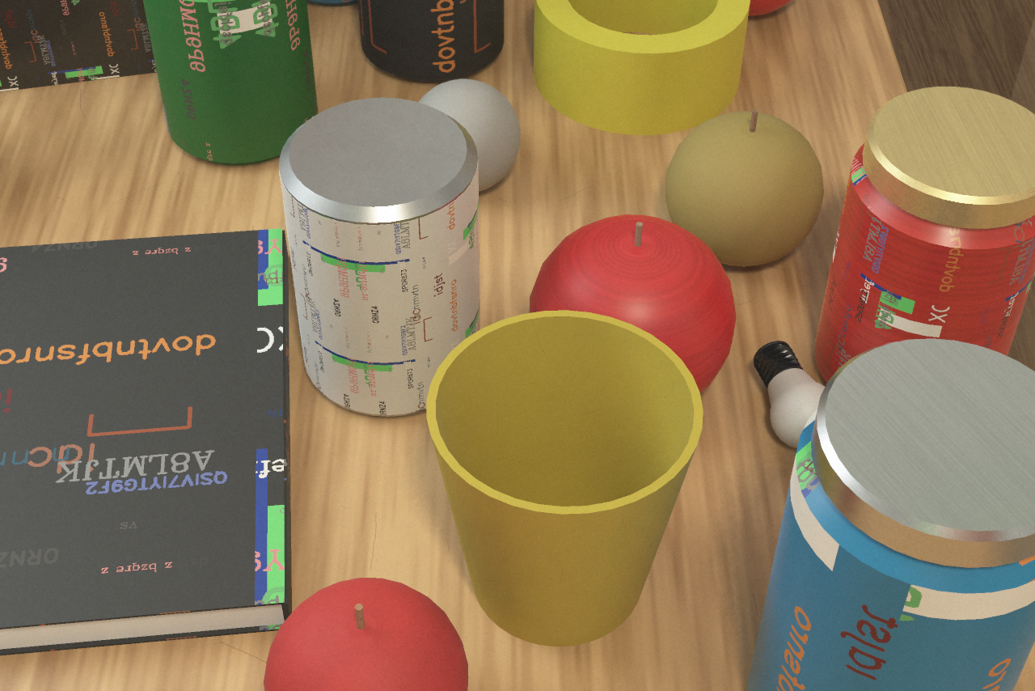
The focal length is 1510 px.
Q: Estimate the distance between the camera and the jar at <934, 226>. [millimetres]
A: 540 mm.
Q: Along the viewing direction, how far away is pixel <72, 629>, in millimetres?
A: 529 mm.
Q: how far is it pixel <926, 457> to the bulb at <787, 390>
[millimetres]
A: 186 mm.
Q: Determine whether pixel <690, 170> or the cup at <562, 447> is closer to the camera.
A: The cup at <562, 447>.
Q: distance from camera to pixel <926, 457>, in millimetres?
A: 407 mm.
